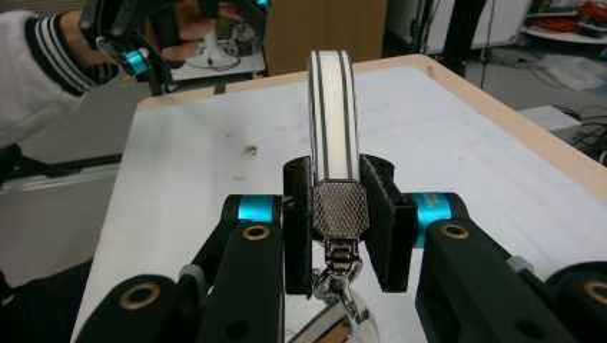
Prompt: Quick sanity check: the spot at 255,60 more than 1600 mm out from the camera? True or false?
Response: True

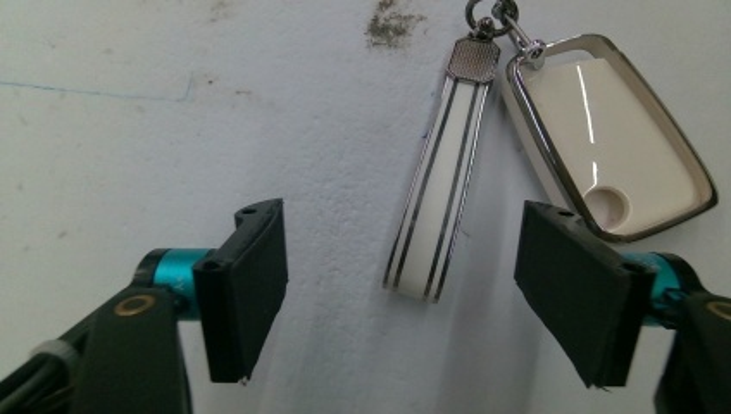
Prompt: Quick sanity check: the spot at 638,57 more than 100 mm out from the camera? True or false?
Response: True

